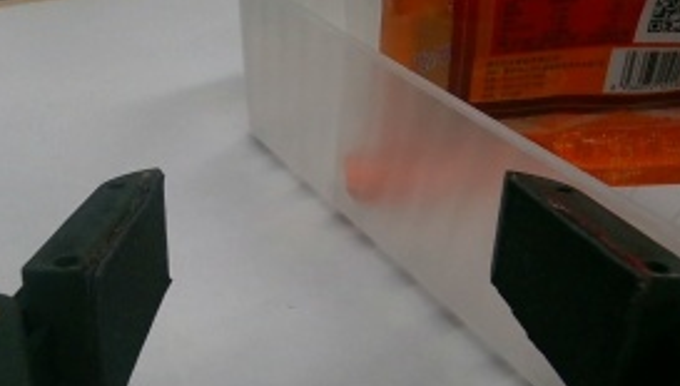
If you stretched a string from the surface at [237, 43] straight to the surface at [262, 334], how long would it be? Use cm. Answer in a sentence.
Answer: The straight-line distance between the surface at [237, 43] and the surface at [262, 334] is 24.5 centimeters.
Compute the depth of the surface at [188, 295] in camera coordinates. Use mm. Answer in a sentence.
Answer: The distance between the lens and the surface at [188, 295] is 214 millimeters.
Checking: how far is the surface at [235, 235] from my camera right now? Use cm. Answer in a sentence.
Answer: The surface at [235, 235] has a depth from the camera of 24.2 centimeters.
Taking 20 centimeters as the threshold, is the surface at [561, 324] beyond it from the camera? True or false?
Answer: False
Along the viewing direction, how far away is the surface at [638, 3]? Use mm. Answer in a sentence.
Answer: The depth of the surface at [638, 3] is 204 millimeters.
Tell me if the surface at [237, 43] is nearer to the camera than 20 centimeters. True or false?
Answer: False
